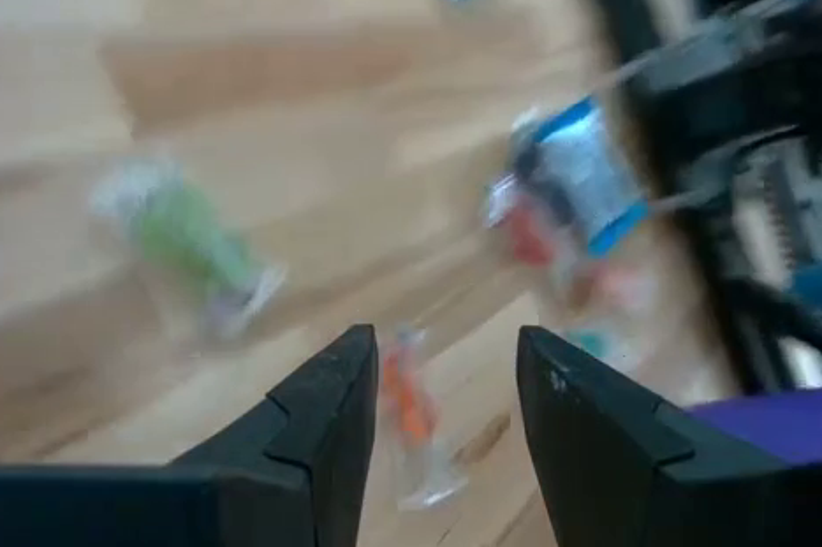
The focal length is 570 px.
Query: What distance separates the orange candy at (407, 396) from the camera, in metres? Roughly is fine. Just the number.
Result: 0.26
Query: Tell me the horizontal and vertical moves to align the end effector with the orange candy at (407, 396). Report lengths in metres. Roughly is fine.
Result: 0.01 to the left, then 0.09 down
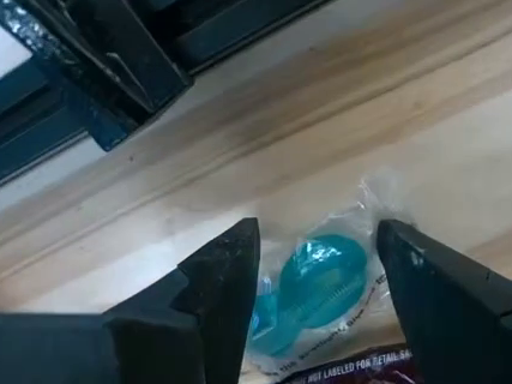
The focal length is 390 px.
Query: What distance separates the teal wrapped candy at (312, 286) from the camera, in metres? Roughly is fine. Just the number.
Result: 0.10
